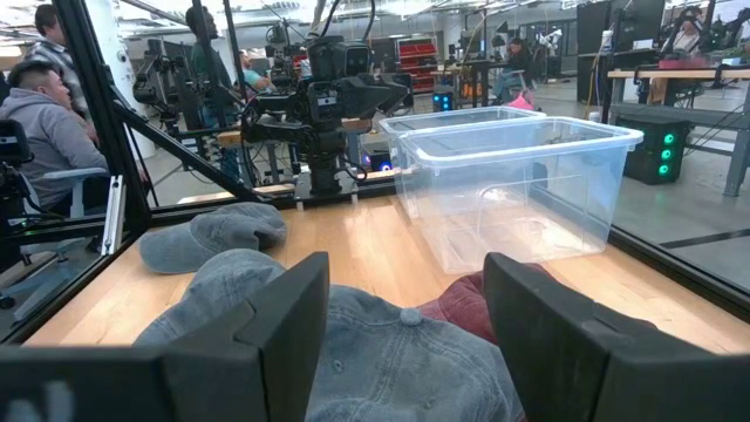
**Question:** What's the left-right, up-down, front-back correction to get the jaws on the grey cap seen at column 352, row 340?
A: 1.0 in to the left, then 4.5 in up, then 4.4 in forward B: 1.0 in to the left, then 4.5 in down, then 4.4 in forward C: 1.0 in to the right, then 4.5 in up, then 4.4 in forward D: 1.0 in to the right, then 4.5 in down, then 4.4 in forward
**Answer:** B

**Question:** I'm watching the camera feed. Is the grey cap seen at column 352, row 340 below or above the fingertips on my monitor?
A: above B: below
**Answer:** B

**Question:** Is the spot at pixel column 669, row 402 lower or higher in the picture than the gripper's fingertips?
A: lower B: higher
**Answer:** A

